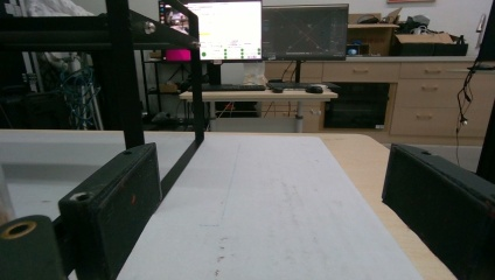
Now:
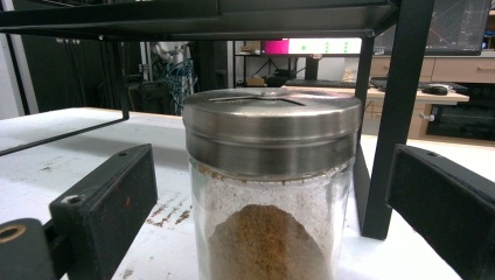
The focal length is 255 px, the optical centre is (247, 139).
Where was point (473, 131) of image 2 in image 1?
[356, 121]
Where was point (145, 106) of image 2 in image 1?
[33, 122]
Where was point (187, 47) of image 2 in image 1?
[86, 54]
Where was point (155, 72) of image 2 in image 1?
[49, 82]
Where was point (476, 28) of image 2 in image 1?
[340, 38]
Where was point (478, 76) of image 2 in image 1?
[354, 77]
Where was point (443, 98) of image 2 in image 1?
[321, 96]
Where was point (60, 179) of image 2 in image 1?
out of view
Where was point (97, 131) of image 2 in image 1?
out of view
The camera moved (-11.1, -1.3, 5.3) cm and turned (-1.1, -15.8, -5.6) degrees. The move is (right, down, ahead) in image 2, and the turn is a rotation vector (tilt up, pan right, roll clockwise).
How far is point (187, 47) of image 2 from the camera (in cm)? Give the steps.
Match in image 1: (86, 54)
Lens distortion: small
With the camera's turn undone = (86, 54) rotated by (1.1, 15.8, 5.6) degrees = (179, 48)
Parallax in x = 179 - 187 = -8 px, too small to triangulate
Depth by eye ≈ 245.9 cm
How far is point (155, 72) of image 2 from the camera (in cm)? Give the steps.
Match in image 1: (49, 82)
Lens distortion: small
With the camera's turn undone = (49, 82) rotated by (1.1, 15.8, 5.6) degrees = (149, 72)
Parallax in x = 149 - 155 = -6 px, too small to triangulate
Depth by eye ≈ 248.2 cm
